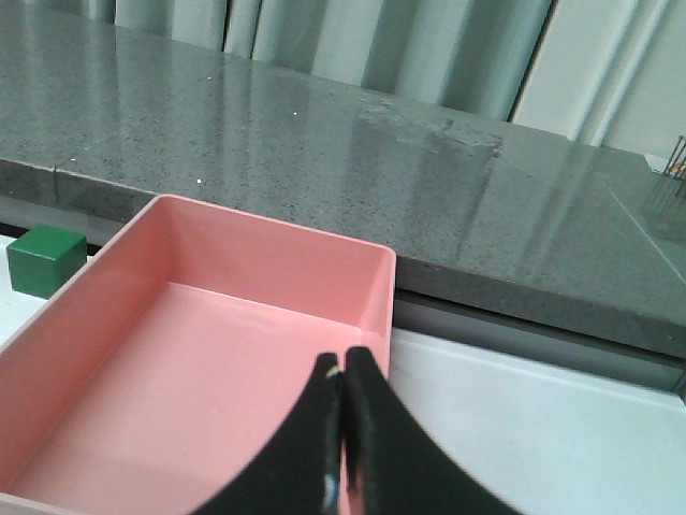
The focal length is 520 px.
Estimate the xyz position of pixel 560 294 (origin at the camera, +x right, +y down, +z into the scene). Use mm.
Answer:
(220, 37, 532)

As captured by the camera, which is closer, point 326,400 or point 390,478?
point 390,478

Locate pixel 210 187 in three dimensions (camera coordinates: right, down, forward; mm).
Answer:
(-144, -76, 574)

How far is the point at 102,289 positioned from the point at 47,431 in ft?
0.361

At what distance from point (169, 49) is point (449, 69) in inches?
22.17

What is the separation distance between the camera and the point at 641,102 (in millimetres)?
1047

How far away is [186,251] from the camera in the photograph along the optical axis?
54.2cm

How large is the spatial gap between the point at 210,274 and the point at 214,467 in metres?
0.214

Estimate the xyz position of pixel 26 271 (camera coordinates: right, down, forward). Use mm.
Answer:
(-298, 13, 502)

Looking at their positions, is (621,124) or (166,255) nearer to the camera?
(166,255)

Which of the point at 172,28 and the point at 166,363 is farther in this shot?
the point at 172,28

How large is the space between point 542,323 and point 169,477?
384 millimetres

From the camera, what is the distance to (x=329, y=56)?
1110 mm

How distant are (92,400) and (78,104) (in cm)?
44.4

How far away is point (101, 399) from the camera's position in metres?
0.423

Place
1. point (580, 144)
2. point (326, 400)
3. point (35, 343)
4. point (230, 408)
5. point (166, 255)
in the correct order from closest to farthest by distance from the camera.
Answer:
1. point (326, 400)
2. point (35, 343)
3. point (230, 408)
4. point (166, 255)
5. point (580, 144)

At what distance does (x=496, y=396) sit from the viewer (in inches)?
20.73

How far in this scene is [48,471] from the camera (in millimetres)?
364

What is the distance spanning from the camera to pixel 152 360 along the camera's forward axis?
0.468 metres

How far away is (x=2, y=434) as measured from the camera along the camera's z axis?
0.335 metres

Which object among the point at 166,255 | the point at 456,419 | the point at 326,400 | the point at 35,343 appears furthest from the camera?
the point at 166,255

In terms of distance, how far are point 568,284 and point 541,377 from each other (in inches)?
4.09

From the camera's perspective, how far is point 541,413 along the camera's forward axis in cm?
51.8
